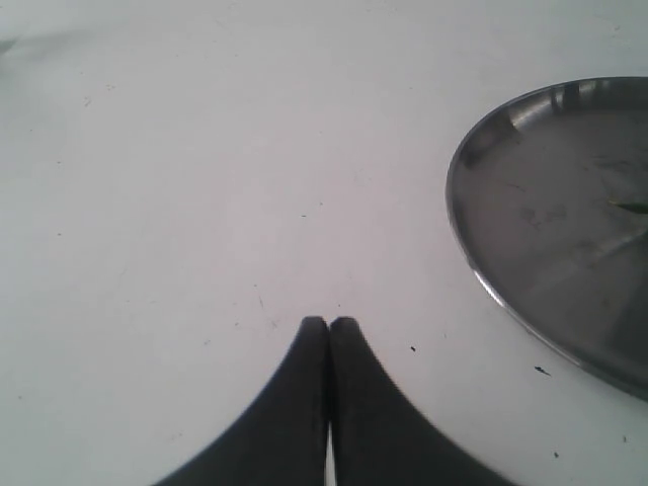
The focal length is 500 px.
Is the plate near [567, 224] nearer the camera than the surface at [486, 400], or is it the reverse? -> surface at [486, 400]
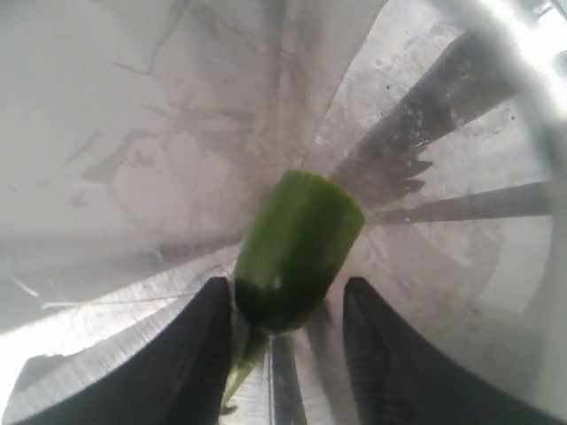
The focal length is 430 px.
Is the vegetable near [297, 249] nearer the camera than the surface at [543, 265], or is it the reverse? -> vegetable near [297, 249]
